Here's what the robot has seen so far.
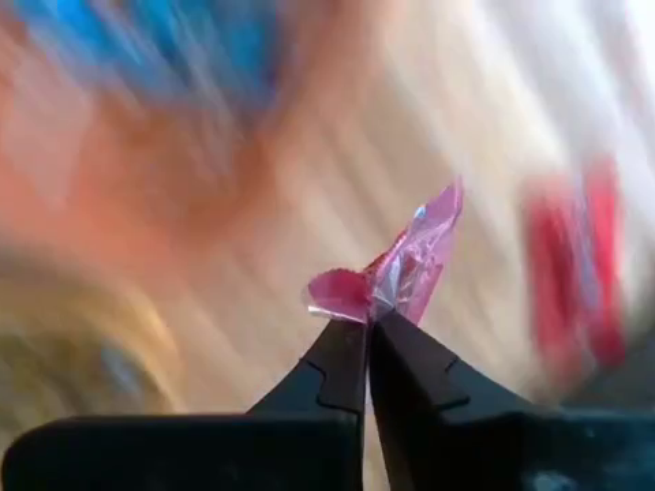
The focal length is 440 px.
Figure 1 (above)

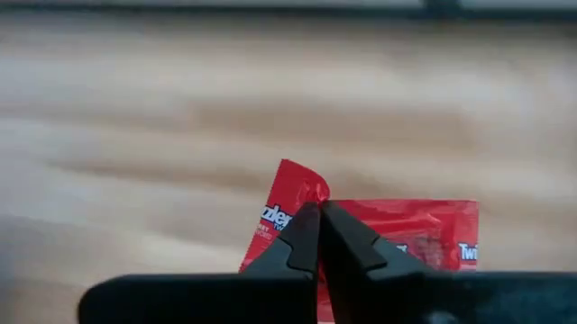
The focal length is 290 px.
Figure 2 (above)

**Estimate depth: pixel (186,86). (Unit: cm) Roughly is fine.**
22 cm.

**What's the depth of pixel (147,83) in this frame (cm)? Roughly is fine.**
23 cm.

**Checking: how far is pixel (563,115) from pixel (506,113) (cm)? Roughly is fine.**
4 cm.

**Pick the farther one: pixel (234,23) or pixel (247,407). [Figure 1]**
Pixel (247,407).

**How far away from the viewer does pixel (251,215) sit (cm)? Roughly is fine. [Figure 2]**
21 cm.

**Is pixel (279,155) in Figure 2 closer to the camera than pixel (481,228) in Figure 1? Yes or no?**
Yes.

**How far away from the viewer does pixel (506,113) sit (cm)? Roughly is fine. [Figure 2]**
20 cm.

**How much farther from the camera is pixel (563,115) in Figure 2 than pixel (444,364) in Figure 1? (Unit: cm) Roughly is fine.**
12 cm.

